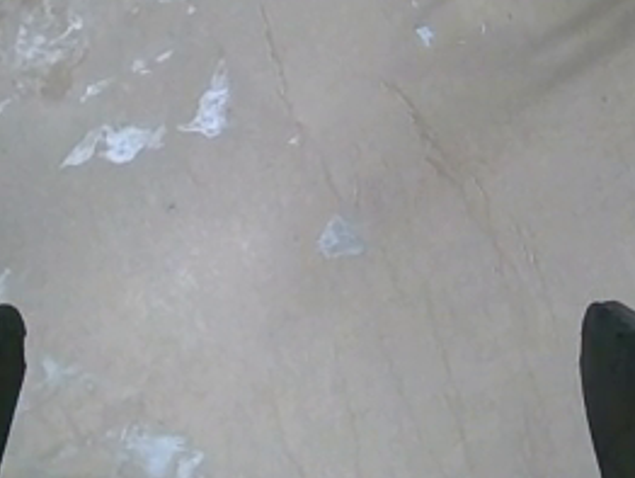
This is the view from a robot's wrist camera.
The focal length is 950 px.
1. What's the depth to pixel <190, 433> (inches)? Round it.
15 in.
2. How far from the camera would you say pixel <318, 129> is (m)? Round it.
0.36 m.
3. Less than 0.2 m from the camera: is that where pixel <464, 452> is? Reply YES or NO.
NO.
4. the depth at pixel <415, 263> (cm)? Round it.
37 cm.
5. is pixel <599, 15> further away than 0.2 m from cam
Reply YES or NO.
YES.
